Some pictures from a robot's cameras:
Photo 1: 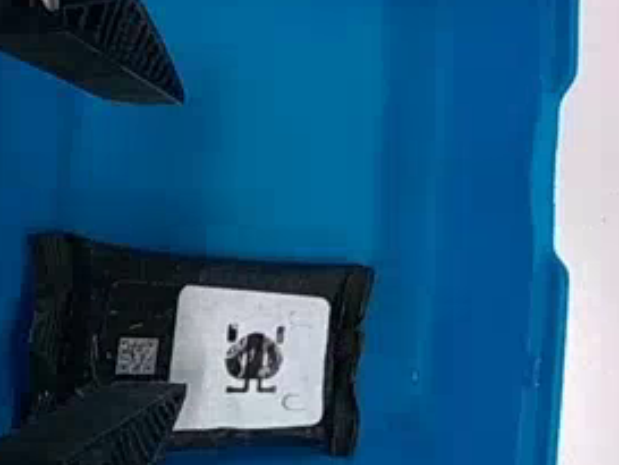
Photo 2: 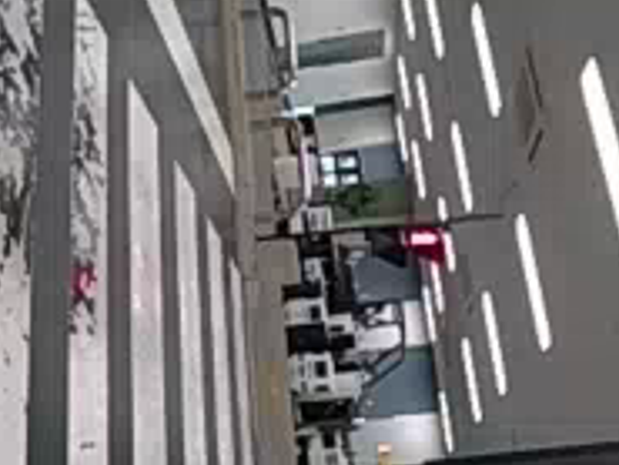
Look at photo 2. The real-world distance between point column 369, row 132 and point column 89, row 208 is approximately 387.0 centimeters.
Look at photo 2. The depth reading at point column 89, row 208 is 298.0 centimeters.
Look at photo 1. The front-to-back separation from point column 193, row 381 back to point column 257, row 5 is 5.0 centimeters.
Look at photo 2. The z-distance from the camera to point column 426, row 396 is 625.5 centimeters.
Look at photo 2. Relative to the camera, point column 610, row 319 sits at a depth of 435.8 centimeters.
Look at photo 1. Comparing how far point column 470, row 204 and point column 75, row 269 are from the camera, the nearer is point column 75, row 269.
